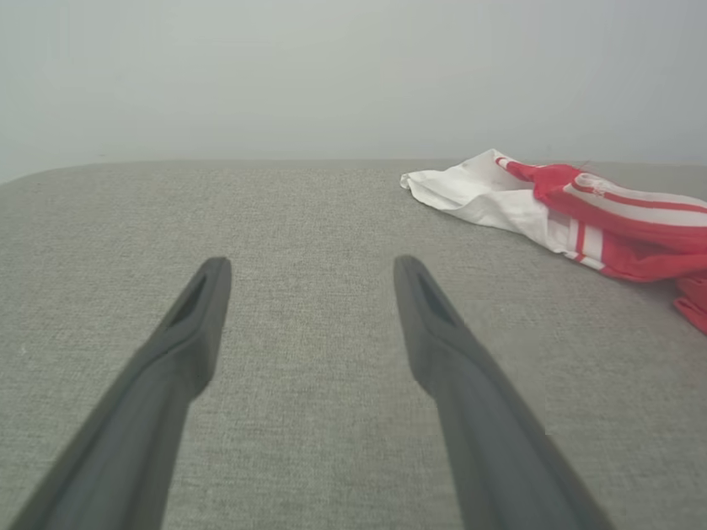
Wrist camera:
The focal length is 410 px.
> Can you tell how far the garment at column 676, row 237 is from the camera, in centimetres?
roughly 22.3 cm
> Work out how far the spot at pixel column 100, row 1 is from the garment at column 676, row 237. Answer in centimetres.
roughly 61.2 cm
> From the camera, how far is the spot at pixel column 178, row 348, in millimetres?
roughly 74 mm
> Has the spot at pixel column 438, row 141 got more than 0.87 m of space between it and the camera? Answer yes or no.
no
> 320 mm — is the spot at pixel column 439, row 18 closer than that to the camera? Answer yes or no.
no
